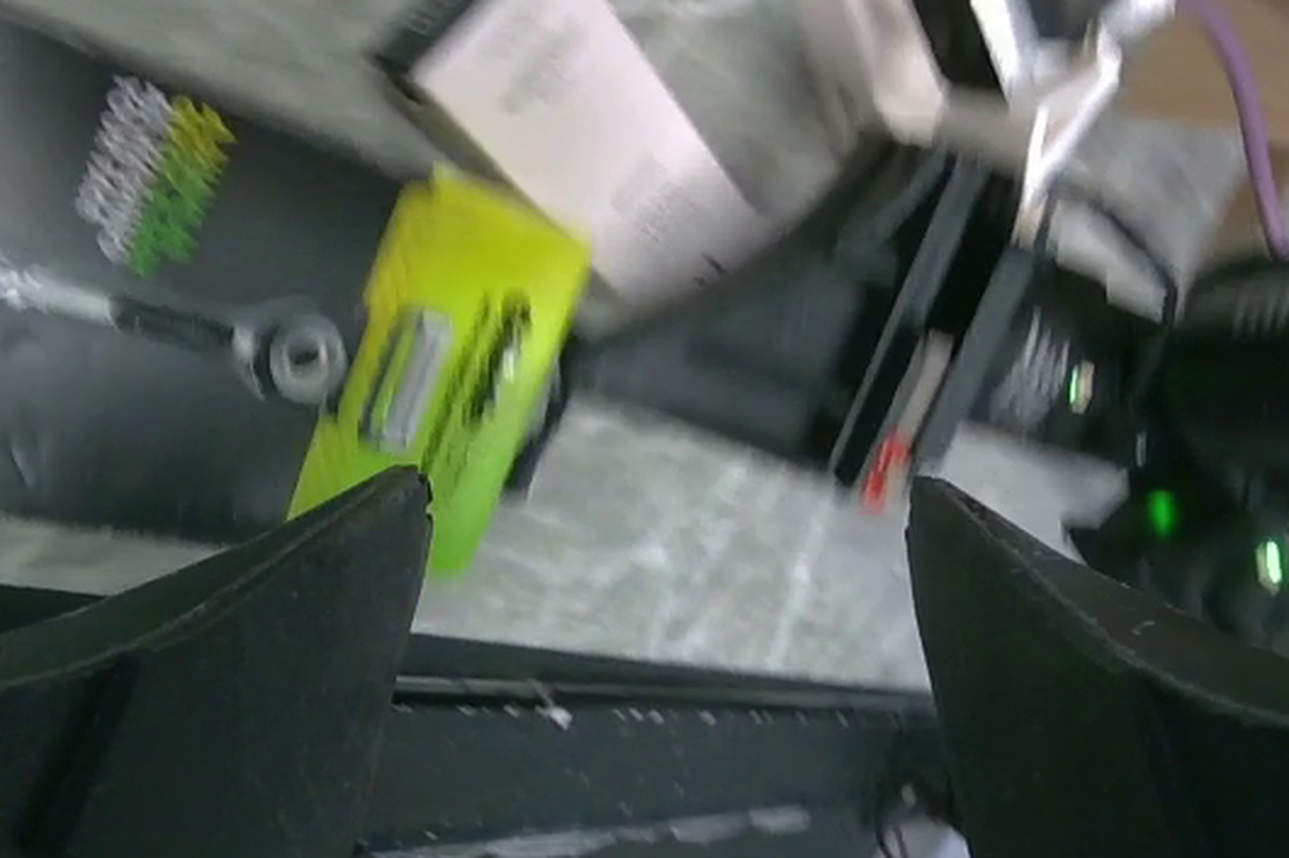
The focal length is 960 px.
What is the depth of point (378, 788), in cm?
35.7
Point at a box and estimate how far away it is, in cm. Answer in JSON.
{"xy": [509, 59], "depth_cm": 25.7}
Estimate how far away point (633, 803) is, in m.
0.461
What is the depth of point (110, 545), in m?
0.269
